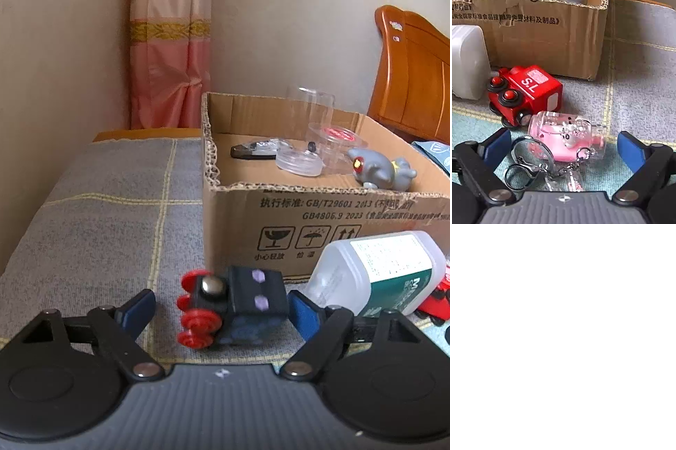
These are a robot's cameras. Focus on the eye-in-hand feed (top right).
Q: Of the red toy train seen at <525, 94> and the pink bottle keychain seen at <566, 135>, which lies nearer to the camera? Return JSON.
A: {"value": "pink bottle keychain"}
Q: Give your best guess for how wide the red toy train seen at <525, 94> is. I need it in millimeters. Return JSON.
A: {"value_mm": 64}
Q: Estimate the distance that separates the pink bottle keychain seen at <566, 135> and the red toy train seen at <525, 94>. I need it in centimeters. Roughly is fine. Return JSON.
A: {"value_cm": 6}
